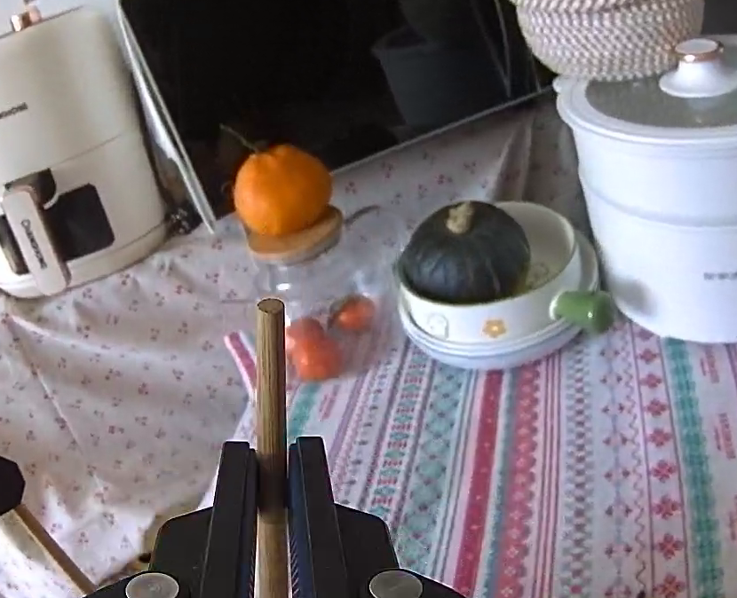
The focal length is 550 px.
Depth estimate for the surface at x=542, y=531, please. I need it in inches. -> Roughly 15.3 inches.
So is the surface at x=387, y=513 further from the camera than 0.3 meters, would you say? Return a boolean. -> True
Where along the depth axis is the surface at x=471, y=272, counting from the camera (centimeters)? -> Roughly 49.6 centimeters.
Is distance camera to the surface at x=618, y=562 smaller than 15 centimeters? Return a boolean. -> False
